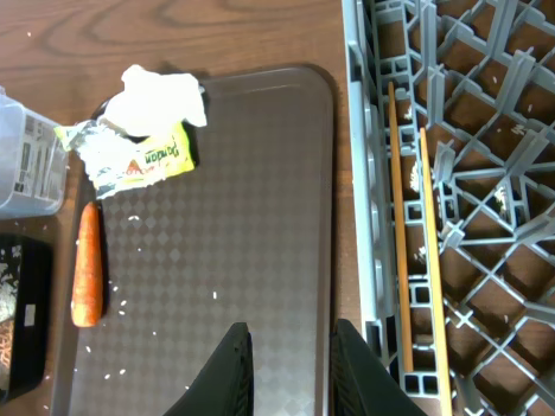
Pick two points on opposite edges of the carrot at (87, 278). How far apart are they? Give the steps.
True size ≈ 13.1 cm
Opposite edges: (87, 205), (87, 326)
Apparent size = 326 - 205 = 121 px
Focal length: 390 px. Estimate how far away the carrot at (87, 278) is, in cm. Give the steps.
Depth = focal length * true size / apparent size = 390 * 13.1 / 121 = 42.2 cm
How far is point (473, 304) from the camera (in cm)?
30.1
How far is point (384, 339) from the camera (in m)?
0.26
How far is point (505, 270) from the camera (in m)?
0.30
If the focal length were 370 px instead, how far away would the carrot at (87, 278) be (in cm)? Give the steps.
Depth = focal length * true size / apparent size = 370 * 13.1 / 121 = 40.1 cm
